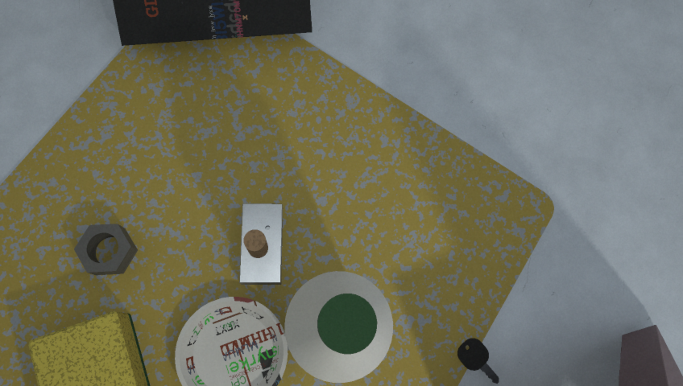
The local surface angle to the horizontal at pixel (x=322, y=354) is 62 deg.
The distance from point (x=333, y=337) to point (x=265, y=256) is 18.7 centimeters.
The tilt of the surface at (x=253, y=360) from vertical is 90 deg.
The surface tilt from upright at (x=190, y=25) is 55 deg.
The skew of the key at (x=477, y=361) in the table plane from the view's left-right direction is 50 deg.
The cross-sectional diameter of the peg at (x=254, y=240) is 1.7 centimeters.
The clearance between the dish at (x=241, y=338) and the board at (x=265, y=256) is 1.1 centimeters.
